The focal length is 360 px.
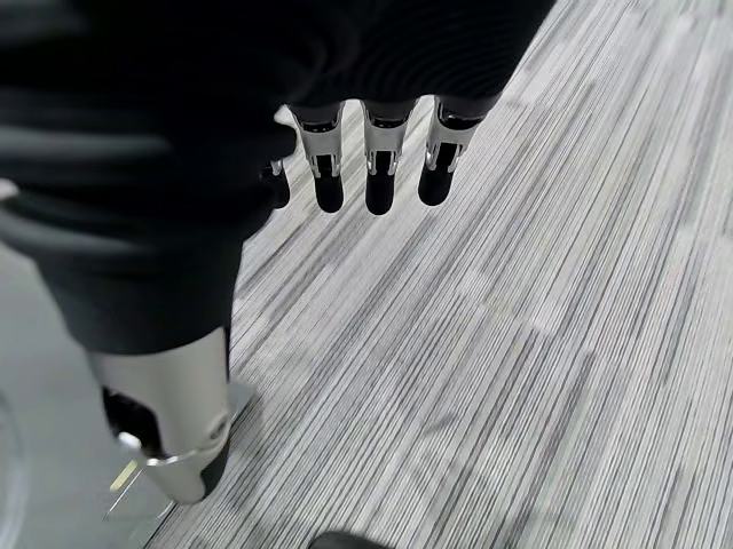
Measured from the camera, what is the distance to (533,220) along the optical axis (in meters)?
0.57

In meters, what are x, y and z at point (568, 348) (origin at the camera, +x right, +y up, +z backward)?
(0.283, -0.074, -0.464)

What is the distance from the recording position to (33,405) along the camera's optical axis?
0.827 ft

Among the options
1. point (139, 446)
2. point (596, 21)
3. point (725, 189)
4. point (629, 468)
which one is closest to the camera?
point (139, 446)

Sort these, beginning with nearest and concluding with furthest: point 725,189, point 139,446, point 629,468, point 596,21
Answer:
point 139,446
point 629,468
point 725,189
point 596,21

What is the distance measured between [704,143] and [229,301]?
0.82 meters

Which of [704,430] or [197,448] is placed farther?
[704,430]

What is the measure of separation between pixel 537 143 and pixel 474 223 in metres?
0.21

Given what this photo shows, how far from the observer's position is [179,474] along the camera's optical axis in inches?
3.29

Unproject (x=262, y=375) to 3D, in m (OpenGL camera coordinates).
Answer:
(-0.121, -0.121, -0.512)

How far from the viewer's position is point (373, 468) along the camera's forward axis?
0.44 m

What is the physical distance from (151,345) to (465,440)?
0.45 m

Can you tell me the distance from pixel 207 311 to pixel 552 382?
1.594ft

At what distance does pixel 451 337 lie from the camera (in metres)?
0.50

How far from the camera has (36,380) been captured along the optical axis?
0.815ft

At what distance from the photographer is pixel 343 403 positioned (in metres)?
0.48

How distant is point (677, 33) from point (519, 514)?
3.165ft

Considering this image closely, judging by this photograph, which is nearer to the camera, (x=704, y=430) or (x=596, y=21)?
(x=704, y=430)

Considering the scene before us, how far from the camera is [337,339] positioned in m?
0.52

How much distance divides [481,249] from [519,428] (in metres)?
0.26

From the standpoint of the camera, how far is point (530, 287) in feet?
1.69

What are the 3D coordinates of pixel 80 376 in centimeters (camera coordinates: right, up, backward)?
(-20.2, -6.5, -27.4)

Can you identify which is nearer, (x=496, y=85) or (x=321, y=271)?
(x=496, y=85)
